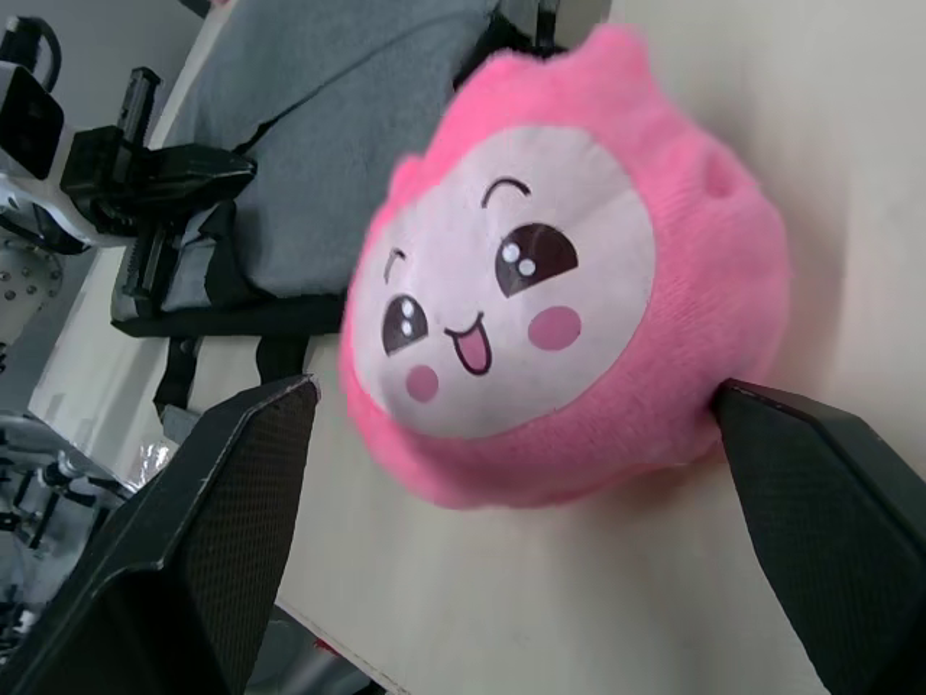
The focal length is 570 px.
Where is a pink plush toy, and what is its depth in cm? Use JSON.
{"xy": [573, 267], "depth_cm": 9.3}
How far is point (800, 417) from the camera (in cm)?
7.5
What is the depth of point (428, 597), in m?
0.153
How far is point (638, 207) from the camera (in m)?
0.091
